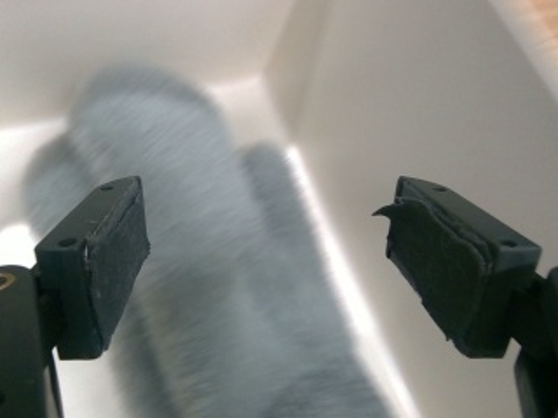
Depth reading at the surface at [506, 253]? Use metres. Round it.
The depth is 0.07 m.
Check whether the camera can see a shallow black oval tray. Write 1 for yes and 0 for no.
0
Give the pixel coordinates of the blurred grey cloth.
[224, 296]
